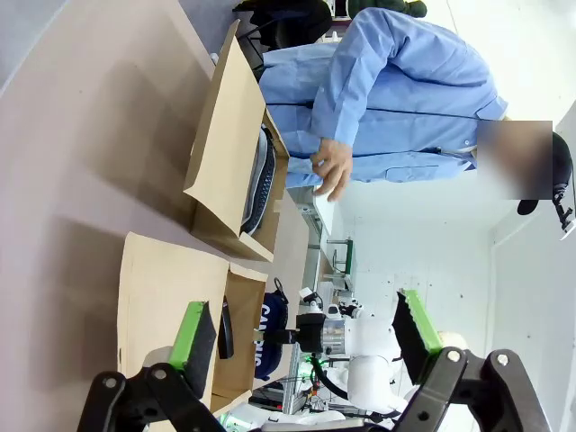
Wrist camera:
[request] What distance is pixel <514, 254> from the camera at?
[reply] I'd estimate 2607 millimeters.
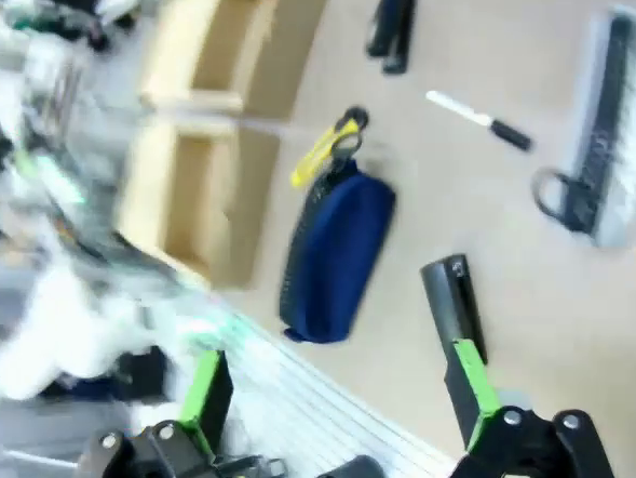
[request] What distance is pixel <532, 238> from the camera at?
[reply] I'd estimate 343 millimeters.
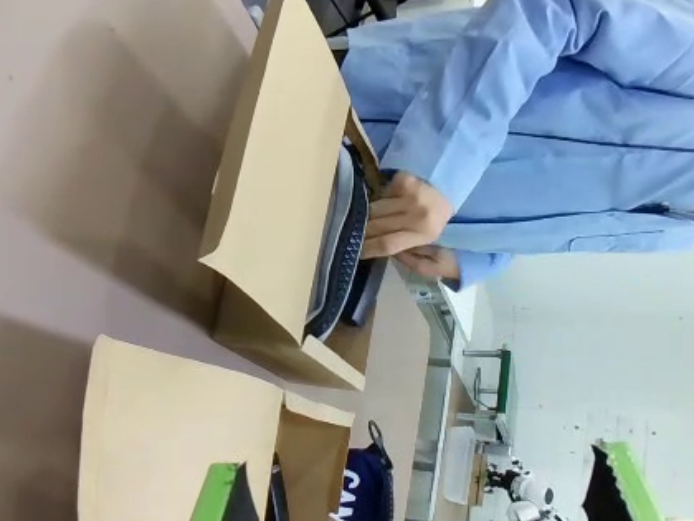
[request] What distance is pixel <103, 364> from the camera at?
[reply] I'd estimate 285 millimeters.
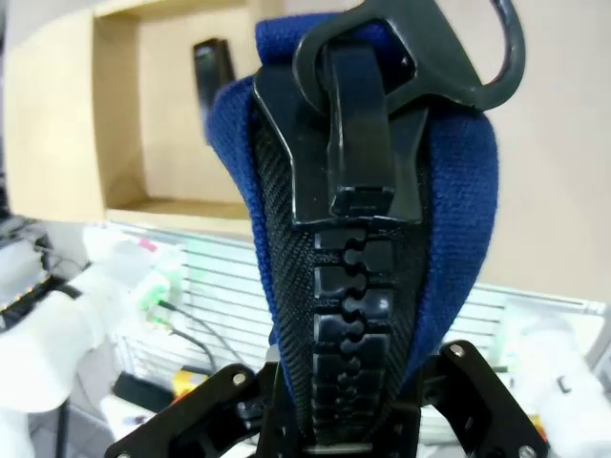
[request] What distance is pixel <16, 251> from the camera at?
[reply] I'd estimate 1709 millimeters.
